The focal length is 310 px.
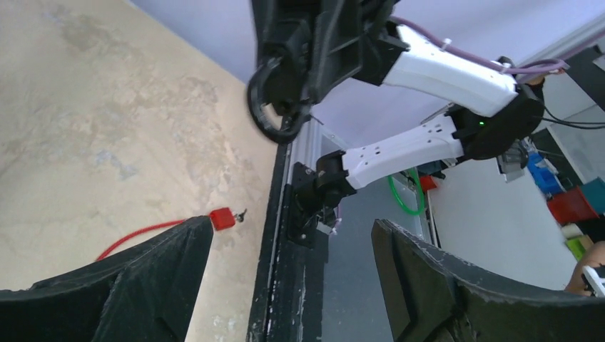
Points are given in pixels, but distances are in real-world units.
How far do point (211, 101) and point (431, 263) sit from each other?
24.41 inches

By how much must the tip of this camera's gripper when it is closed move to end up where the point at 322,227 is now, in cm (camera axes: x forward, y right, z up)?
(52.3, 4.3, -9.6)

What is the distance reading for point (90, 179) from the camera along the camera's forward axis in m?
0.411

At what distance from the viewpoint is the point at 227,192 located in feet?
1.828

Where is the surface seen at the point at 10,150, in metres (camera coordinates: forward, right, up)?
(0.366, -0.356, 0.026)

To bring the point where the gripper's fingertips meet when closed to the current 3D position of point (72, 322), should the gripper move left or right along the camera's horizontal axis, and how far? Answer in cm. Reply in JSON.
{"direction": "left", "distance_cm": 3.8}

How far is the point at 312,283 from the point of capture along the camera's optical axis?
0.583m

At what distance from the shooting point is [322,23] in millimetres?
203

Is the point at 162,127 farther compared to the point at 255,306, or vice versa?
the point at 162,127

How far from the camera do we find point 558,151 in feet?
8.205

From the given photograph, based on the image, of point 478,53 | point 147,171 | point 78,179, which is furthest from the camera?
point 478,53

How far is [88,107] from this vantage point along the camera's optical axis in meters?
0.454

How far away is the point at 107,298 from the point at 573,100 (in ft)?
10.272

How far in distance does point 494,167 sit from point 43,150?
3021 mm

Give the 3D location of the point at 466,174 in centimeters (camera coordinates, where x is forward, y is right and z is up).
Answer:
(282.1, 147.0, -2.5)

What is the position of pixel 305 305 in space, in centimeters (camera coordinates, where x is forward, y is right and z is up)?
(54.9, -0.2, -23.8)

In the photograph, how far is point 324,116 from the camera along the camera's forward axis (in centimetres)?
86.8

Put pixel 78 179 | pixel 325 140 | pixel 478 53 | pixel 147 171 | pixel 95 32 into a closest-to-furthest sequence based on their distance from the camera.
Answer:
pixel 78 179 < pixel 147 171 < pixel 95 32 < pixel 478 53 < pixel 325 140

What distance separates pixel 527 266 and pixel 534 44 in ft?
6.815

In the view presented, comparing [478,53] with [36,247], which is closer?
[36,247]

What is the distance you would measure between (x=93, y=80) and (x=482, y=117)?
0.597 meters

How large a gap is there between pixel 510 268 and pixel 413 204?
69.02 inches

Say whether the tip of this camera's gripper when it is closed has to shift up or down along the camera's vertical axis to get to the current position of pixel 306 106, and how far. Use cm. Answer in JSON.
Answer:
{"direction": "up", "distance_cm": 6.8}

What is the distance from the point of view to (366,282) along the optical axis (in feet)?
2.276

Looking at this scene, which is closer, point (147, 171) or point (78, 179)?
point (78, 179)

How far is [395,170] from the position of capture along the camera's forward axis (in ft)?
1.787

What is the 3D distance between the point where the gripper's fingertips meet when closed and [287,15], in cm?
14.7
